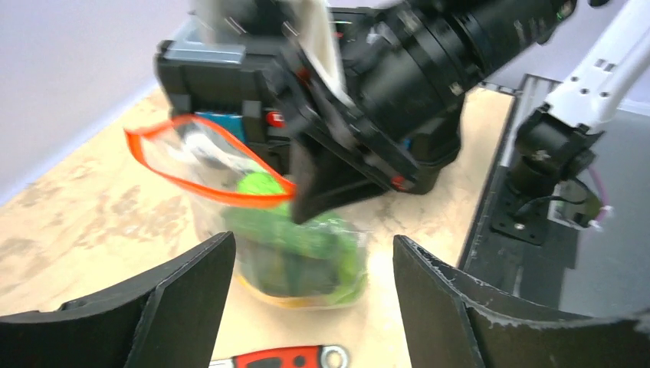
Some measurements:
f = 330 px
Query: what is distance of pixel column 263, row 64 to the camera
Options: 0.868 m | 0.401 m
Result: 0.401 m
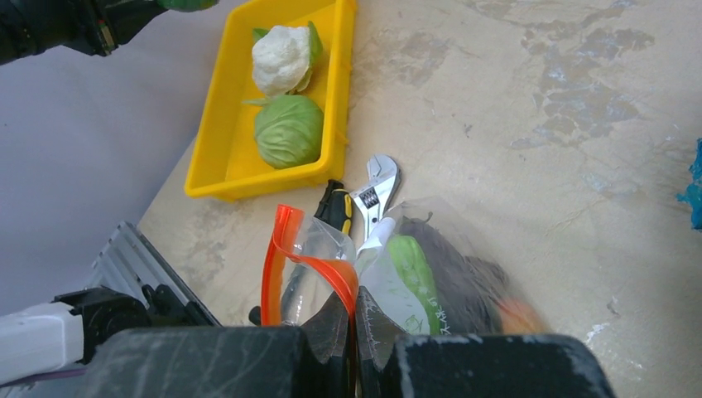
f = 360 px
Query: what is distance of pixel column 82, row 113 to the camera
Options: 0.999 m | 0.553 m
Result: 0.553 m
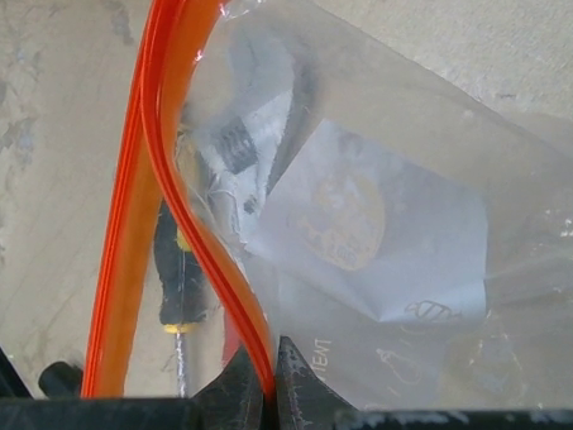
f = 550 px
Query: what is distance of pixel column 353, row 149 to the camera
Options: 0.233 m | 1.562 m | 0.439 m | 0.828 m
Result: 0.233 m
